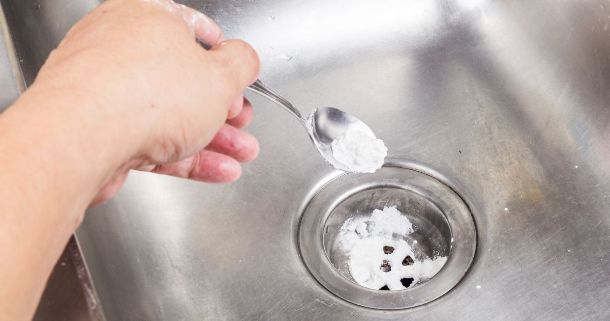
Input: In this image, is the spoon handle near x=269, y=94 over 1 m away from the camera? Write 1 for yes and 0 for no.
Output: 0
